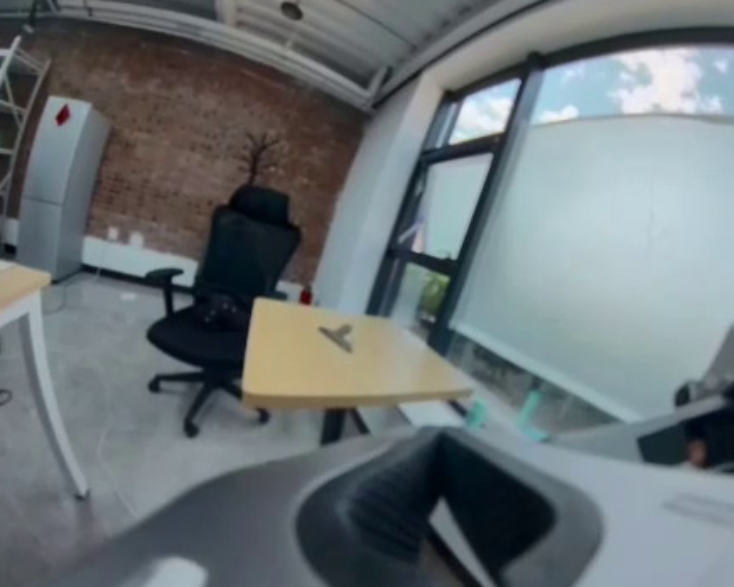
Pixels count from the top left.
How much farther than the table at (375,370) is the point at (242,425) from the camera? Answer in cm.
57.5 centimetres

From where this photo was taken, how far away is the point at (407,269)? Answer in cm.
221.4 centimetres

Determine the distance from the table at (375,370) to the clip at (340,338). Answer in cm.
17.1 centimetres

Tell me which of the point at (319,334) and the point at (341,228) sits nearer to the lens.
The point at (319,334)

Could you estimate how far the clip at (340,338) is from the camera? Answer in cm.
79.1 centimetres

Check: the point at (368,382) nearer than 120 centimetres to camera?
Yes

